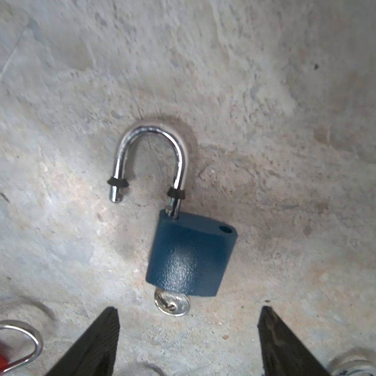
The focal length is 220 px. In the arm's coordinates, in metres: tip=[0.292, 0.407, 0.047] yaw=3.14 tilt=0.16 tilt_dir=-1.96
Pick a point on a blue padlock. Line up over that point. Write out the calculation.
Blue padlock: at (188, 257)
Spot straight below the gripper: (176, 278)
Error right in the picture ≈ 0.005 m
Error up in the picture ≈ 0.023 m
Picture right, in the arm's axes = (cos(yaw), sin(yaw)) = (cos(3.14), sin(3.14)) = (-1.000, 0.002)
Picture up, in the arm's axes = (-sin(yaw), cos(yaw)) = (-0.002, -1.000)
Move = error right × picture right + error up × picture up = 0.005 × (-1.000, 0.002) + 0.023 × (-0.002, -1.000) = (-0.005, -0.023) m
New position = tip + move = (0.292, 0.407) + (-0.005, -0.023) = (0.287, 0.384) m
Distance to move = √((-0.005)² + (-0.023)²) = 0.024 m
Lined up already (within 0.02 m)? 0.024 ≥ 0.02, so no
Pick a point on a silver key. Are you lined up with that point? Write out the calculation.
Silver key: at (171, 304)
Spot straight below the gripper: (176, 278)
Error right in the picture ≈ -0.003 m
Error up in the picture ≈ -0.017 m
Picture right, in the arm's axes = (cos(yaw), sin(yaw)) = (cos(3.14), sin(3.14)) = (-1.000, 0.002)
Picture up, in the arm's axes = (-sin(yaw), cos(yaw)) = (-0.002, -1.000)
Move = error right × picture right + error up × picture up = -0.003 × (-1.000, 0.002) + (-0.017) × (-0.002, -1.000) = (0.003, 0.017) m
New position = tip + move = (0.292, 0.407) + (0.003, 0.017) = (0.295, 0.424) m
Distance to move = √(0.003² + 0.017²) = 0.017 m
Lined up (within 0.02 m)? 0.017 < 0.02, so yes
